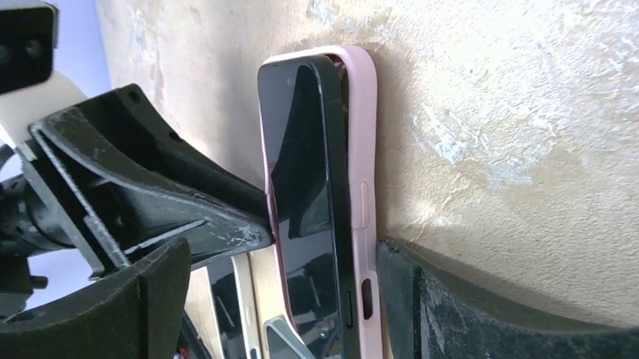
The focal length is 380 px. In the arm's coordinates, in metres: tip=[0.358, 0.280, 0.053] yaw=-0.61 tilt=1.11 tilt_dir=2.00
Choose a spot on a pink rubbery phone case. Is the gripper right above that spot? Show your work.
Pink rubbery phone case: pixel (353, 54)
Where the gripper would land: (312, 234)
Error right in the image ≈ 0.004 m
Error up in the image ≈ 0.069 m
Image right, in the arm's axes = (cos(yaw), sin(yaw)) = (cos(-0.61), sin(-0.61)) = (0.820, -0.573)
Image up, in the arm's axes = (-sin(yaw), cos(yaw)) = (0.573, 0.820)
Move = error right × image right + error up × image up = 0.004 × (0.820, -0.573) + 0.069 × (0.573, 0.820) = (0.043, 0.054) m
Target = tip + move = (0.358, 0.280) + (0.043, 0.054) = (0.401, 0.334) m
Distance to move = √(0.043² + 0.054²) = 0.069 m
Lined up (within 0.02 m)? 0.069 ≥ 0.02, so no
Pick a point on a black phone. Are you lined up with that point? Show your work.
Black phone: pixel (299, 82)
Where the gripper would land: (312, 234)
Error right in the image ≈ -0.008 m
Error up in the image ≈ 0.059 m
Image right, in the arm's axes = (cos(yaw), sin(yaw)) = (cos(-0.61), sin(-0.61)) = (0.820, -0.573)
Image up, in the arm's axes = (-sin(yaw), cos(yaw)) = (0.573, 0.820)
Move = error right × image right + error up × image up = -0.008 × (0.820, -0.573) + 0.059 × (0.573, 0.820) = (0.027, 0.053) m
Target = tip + move = (0.358, 0.280) + (0.027, 0.053) = (0.385, 0.333) m
Distance to move = √(0.027² + 0.053²) = 0.059 m
Lined up (within 0.02 m)? 0.059 ≥ 0.02, so no
